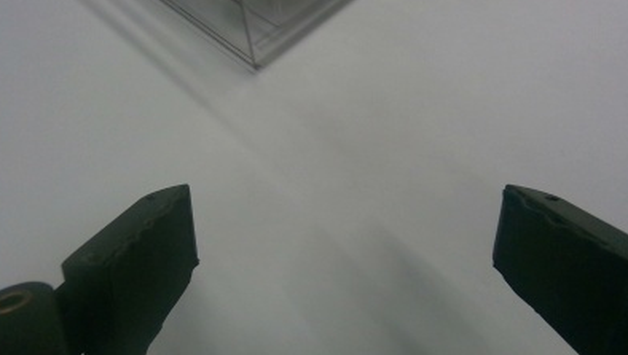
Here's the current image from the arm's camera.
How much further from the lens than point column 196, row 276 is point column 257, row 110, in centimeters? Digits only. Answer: 3.6
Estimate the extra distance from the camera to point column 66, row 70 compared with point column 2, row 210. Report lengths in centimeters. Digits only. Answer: 3.7
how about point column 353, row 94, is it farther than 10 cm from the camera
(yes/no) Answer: Yes.
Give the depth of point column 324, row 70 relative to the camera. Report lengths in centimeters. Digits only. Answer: 17.8
